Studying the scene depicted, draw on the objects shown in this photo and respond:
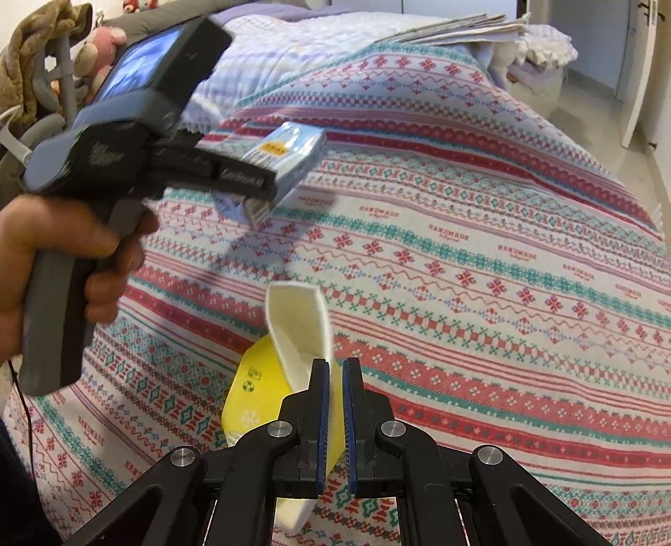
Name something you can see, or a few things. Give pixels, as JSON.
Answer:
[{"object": "wrapper", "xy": [300, 332]}]

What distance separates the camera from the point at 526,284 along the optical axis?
232 millimetres

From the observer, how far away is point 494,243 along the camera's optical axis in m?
0.264

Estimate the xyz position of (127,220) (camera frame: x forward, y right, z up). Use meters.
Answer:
(0.117, -0.108, 0.030)

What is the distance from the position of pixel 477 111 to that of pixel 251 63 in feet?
1.722

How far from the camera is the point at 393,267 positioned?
0.253m

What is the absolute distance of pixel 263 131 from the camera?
1.326 ft

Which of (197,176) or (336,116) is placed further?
(336,116)

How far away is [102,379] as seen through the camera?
0.197 m

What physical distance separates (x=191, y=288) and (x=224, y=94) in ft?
1.880

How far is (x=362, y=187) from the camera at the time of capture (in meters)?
0.324

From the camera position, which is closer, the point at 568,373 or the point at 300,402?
the point at 300,402

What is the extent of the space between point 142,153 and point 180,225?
10.14 inches

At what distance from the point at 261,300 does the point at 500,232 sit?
0.260 meters

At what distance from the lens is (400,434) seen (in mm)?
69

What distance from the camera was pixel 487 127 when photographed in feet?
0.884

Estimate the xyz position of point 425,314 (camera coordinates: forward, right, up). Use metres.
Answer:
(0.223, 0.075, -0.030)

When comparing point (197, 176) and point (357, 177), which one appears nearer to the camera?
point (197, 176)
